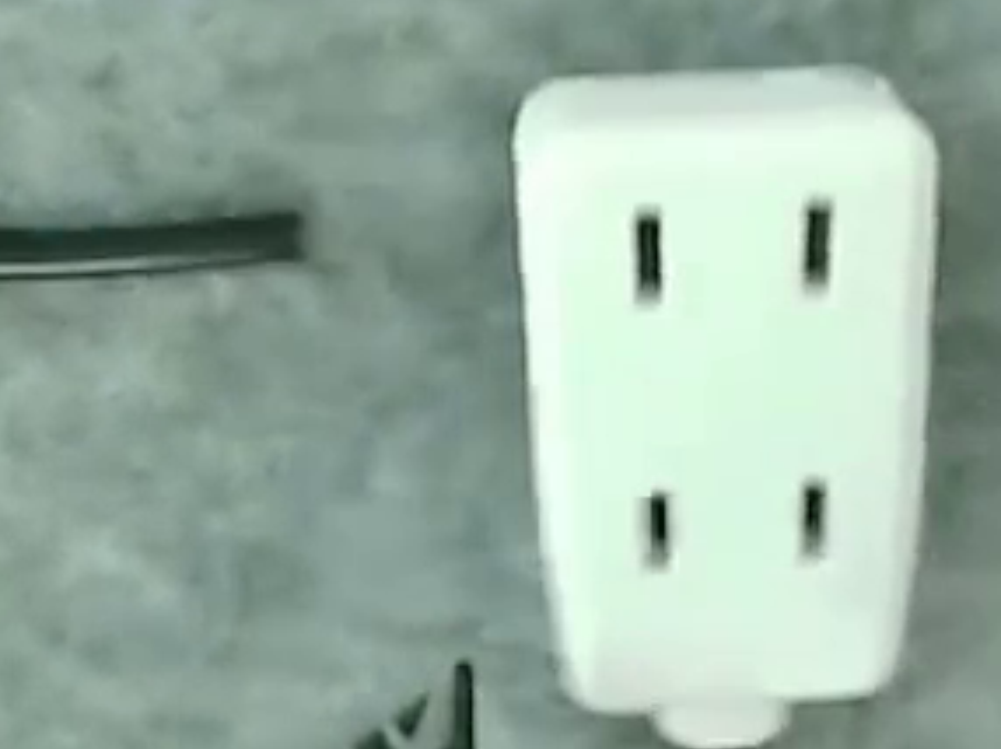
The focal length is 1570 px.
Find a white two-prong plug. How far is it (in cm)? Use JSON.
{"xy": [726, 229], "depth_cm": 11.2}
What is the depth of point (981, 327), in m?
0.141
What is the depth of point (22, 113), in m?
0.128
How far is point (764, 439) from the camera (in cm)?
11.9
